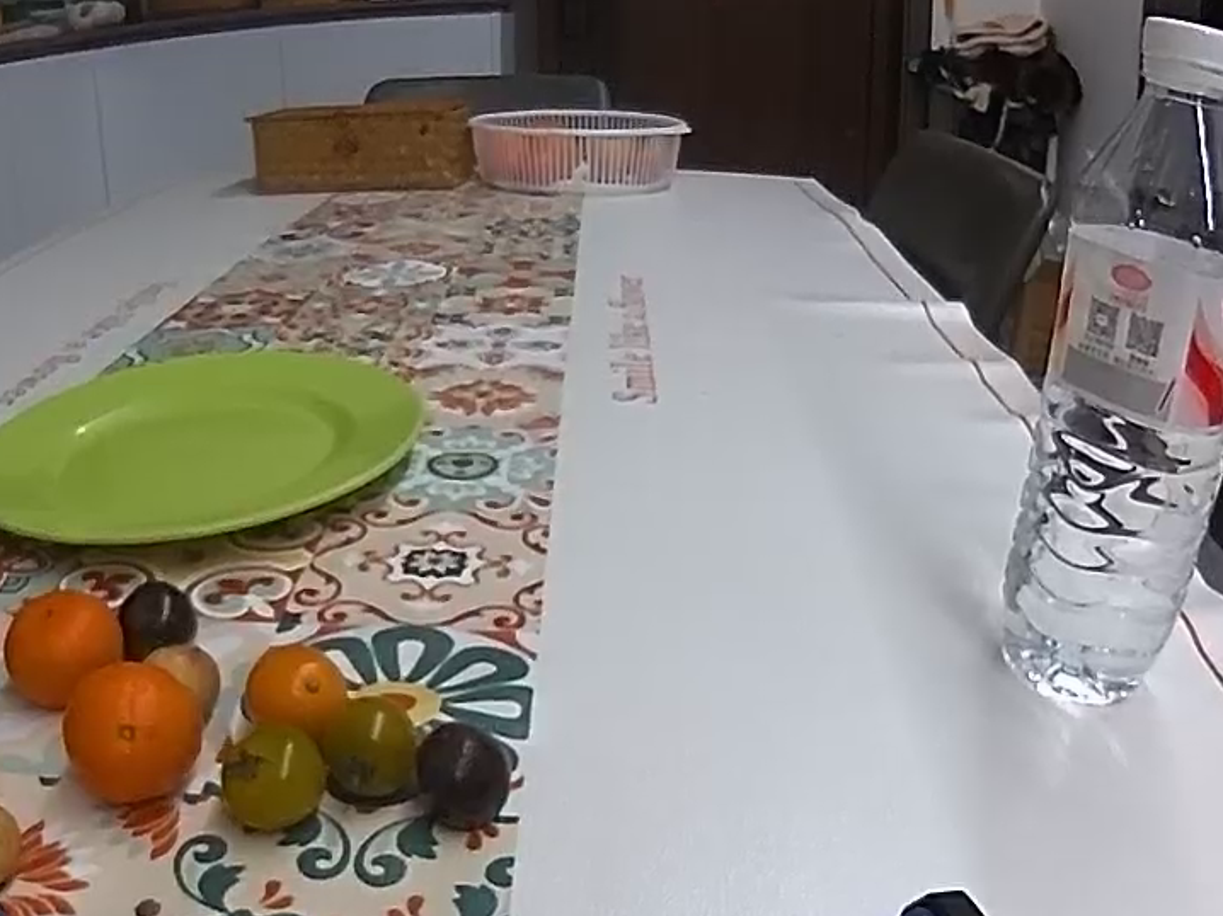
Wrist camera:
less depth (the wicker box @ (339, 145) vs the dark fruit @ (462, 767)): The dark fruit.
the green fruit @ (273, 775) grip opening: 0.028 m.
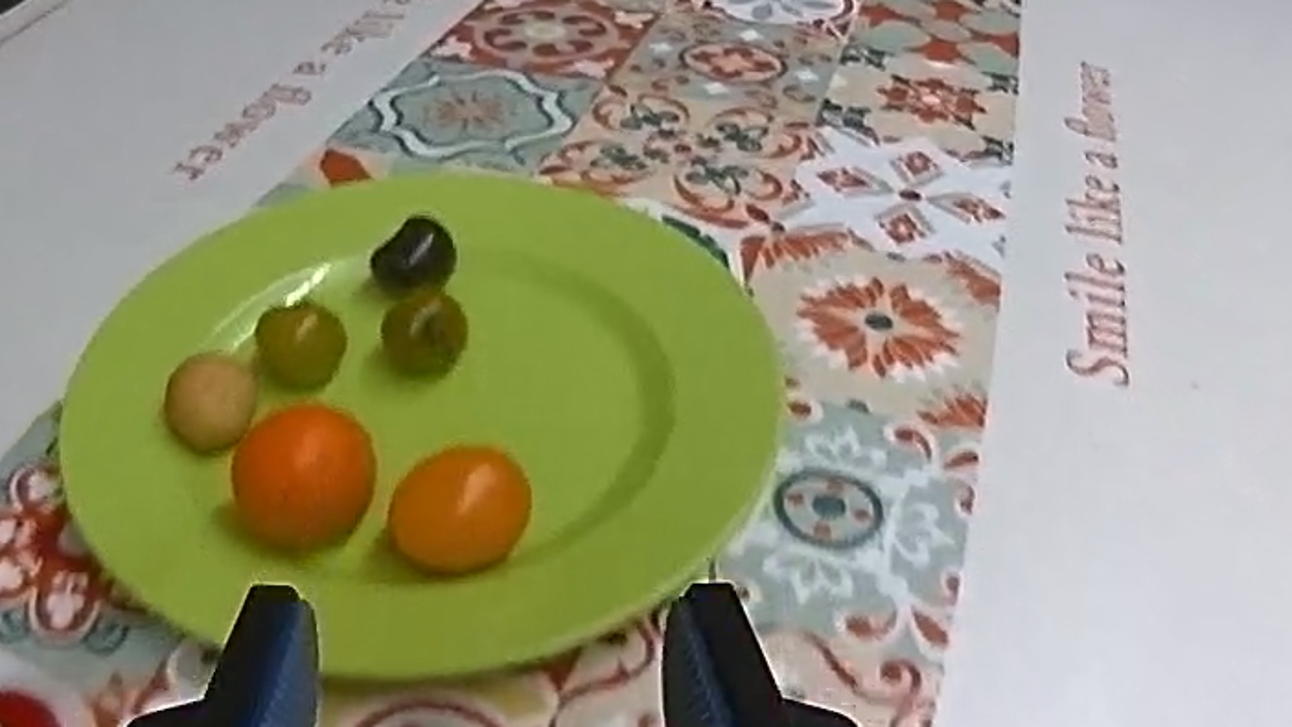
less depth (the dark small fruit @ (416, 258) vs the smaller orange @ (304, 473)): The smaller orange.
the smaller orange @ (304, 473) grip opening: 0.038 m.
